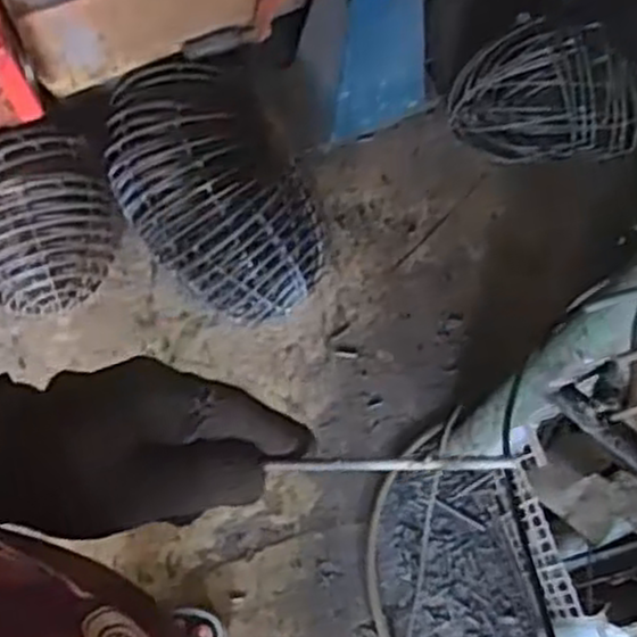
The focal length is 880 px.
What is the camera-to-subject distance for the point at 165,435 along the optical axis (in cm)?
38.5

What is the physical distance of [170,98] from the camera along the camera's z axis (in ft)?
4.493

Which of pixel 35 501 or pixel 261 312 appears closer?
pixel 35 501

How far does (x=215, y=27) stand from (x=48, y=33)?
25.7 cm

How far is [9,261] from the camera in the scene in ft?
4.215

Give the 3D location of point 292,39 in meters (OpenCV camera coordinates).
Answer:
(-0.042, -0.455, 1.460)

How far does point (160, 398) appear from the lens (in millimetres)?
390

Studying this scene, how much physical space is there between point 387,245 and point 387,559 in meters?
0.496

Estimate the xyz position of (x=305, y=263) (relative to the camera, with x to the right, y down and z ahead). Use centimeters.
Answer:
(-1.9, -8.1, 130.4)

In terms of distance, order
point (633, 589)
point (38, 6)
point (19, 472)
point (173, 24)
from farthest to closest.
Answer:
point (173, 24), point (38, 6), point (633, 589), point (19, 472)

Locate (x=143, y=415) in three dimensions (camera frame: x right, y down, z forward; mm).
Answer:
(-77, 43, 386)

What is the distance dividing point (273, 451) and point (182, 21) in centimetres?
109.5

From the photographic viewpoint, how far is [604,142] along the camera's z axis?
1.422 metres

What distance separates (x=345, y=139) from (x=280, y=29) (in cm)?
20.3

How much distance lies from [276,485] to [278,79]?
697mm

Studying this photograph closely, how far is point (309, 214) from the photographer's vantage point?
4.259 feet

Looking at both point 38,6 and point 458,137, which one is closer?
point 38,6

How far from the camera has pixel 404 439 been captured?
51.69 inches

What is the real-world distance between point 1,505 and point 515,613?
3.282 feet

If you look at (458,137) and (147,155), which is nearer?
(147,155)

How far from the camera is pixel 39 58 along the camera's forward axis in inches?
50.94

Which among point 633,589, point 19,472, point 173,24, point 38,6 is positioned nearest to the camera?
point 19,472

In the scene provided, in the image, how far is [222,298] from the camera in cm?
128.8
